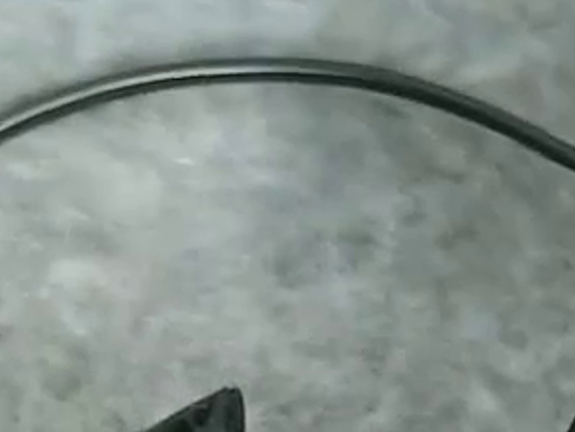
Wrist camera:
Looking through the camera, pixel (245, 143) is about 0.146 meters away.
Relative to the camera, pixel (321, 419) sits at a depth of 0.151 meters.
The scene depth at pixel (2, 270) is 0.149 meters.
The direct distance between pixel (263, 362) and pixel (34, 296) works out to 0.040 meters.
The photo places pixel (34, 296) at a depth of 0.150 meters.
